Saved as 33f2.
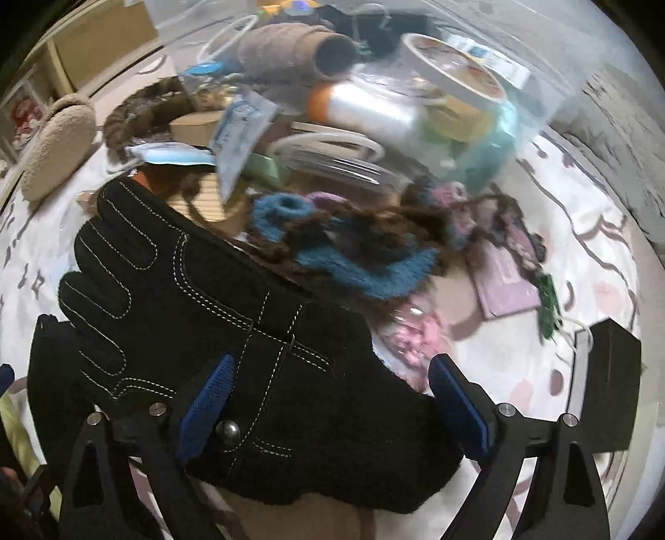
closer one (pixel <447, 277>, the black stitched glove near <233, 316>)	the black stitched glove near <233, 316>
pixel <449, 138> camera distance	16.5 centimeters
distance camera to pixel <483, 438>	6.1 centimeters
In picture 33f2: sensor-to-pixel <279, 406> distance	11.4 centimeters
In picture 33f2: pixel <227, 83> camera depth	18.0 centimeters
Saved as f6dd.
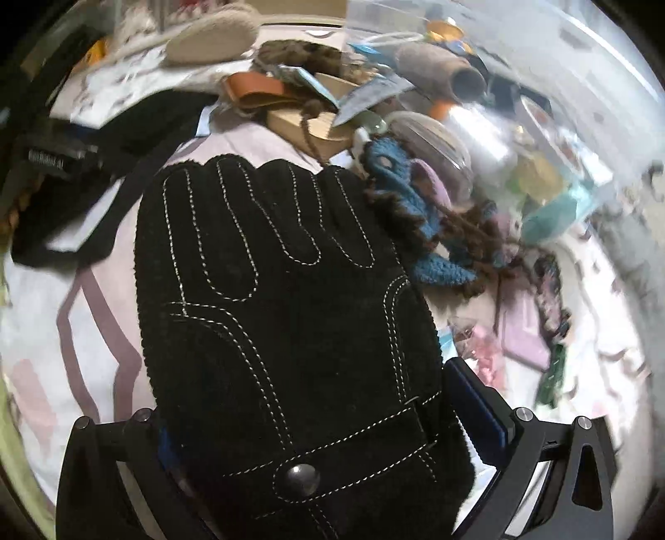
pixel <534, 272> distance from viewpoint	17.0 centimeters
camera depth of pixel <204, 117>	19.5 centimeters
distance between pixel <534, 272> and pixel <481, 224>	7.2 centimeters
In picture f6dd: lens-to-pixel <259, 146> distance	19.4 centimeters
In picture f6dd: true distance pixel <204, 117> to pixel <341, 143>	15.0 centimeters
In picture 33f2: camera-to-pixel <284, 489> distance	9.4 centimeters
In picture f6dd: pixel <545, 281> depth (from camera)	17.3 centimeters
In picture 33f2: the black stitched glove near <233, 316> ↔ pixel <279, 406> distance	5.3 centimeters
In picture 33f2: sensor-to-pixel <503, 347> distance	17.0 centimeters
